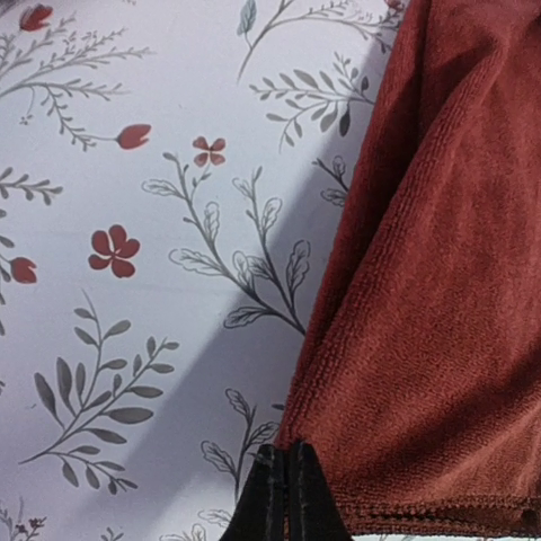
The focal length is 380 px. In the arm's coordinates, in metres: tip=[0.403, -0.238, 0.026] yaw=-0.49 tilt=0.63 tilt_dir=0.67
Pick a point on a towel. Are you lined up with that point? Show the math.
Towel: at (469, 282)
Spot straight below the gripper: (265, 432)
Gap right in the image: about 0.073 m
Gap up in the image: about 0.049 m
Image right, in the arm's axes = (cos(yaw), sin(yaw)) = (cos(-0.49), sin(-0.49)) = (0.882, -0.471)
Image up, in the arm's axes = (-sin(yaw), cos(yaw)) = (0.471, 0.882)
Move = gap right * image right + gap up * image up = 0.073 * (0.882, -0.471) + 0.049 * (0.471, 0.882) = (0.087, 0.009) m
Target = tip + move = (0.403, -0.238) + (0.087, 0.009) = (0.490, -0.229) m
Length of the move = sqrt(0.087^2 + 0.009^2) = 0.087 m
Lined up (within 0.02 m)? 0.087 >= 0.02, so no
